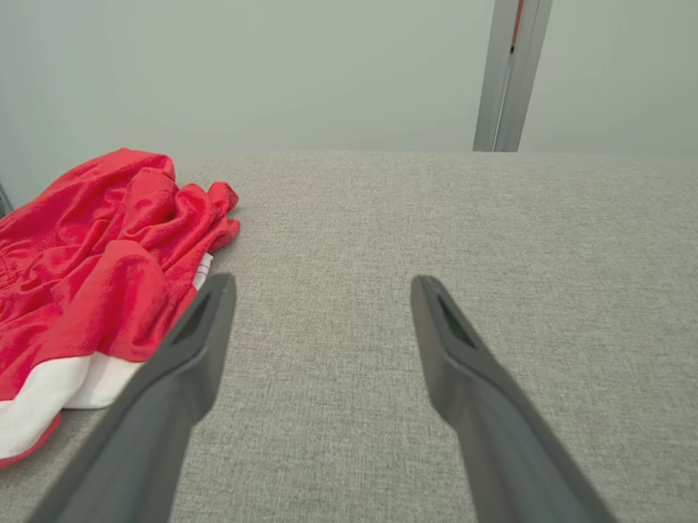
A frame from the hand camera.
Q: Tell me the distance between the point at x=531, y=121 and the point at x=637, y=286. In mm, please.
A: 526 mm
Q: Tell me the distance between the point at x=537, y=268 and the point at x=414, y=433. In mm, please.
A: 137 mm
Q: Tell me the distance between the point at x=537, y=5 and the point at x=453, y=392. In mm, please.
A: 696 mm
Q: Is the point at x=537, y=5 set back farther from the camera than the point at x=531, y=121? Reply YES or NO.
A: NO
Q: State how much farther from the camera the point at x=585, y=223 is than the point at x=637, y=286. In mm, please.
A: 53 mm
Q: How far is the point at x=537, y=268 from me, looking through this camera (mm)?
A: 273 mm
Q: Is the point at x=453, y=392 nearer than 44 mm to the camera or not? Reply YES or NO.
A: NO
